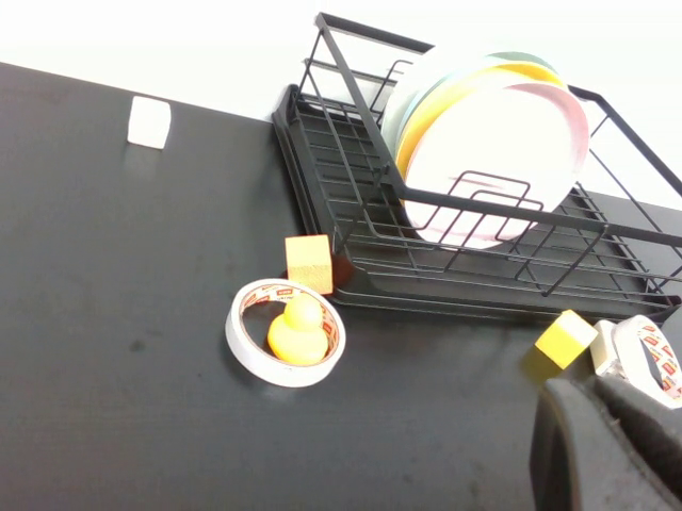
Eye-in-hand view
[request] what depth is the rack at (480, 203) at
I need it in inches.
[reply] 20.7 inches
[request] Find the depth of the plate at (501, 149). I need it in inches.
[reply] 26.4 inches
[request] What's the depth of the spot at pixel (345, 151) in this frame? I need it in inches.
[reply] 28.0 inches
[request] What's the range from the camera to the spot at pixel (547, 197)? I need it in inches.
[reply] 27.9 inches
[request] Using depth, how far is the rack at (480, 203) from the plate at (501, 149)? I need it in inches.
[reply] 6.6 inches
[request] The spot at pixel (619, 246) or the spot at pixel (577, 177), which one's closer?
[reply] the spot at pixel (577, 177)
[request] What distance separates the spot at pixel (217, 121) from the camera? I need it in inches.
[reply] 27.4 inches
